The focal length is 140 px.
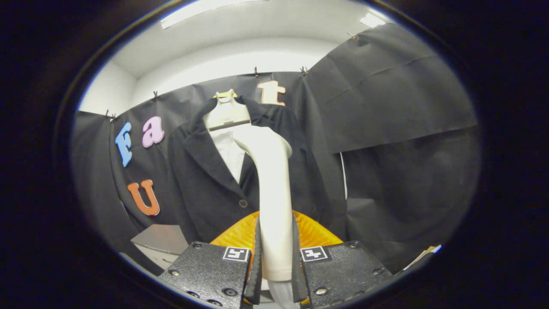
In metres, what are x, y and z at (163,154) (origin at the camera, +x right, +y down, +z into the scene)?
(-0.729, -0.018, 0.648)

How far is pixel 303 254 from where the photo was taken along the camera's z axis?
2.43 inches

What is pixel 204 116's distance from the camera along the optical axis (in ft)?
1.180

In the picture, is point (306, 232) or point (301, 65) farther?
point (301, 65)

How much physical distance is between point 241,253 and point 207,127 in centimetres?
37.5

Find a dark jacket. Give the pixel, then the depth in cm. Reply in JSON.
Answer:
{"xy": [206, 184], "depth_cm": 30.5}

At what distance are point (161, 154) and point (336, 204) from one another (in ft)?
4.159

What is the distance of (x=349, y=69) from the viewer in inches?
21.04

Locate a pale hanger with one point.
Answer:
(226,113)

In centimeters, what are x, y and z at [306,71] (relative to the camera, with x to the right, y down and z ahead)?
(23.6, -83.8, 94.8)

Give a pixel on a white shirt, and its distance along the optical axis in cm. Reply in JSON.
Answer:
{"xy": [230, 152], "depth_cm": 33.7}

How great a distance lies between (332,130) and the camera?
850 mm

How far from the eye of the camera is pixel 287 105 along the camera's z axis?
96.6cm

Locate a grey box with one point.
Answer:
[161,243]

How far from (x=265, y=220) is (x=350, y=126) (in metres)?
0.763

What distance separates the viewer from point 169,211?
2.042 feet

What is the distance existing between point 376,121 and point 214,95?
3.223 ft

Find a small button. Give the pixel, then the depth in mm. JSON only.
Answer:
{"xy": [242, 203], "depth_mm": 307}

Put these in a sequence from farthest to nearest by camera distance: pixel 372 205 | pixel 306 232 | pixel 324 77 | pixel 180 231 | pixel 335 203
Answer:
pixel 335 203 → pixel 324 77 → pixel 372 205 → pixel 180 231 → pixel 306 232

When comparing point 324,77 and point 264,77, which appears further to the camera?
point 264,77

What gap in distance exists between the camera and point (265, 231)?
0.322ft

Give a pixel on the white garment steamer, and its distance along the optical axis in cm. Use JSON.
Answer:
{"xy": [274, 201], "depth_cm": 11.7}

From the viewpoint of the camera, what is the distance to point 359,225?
75.9 cm
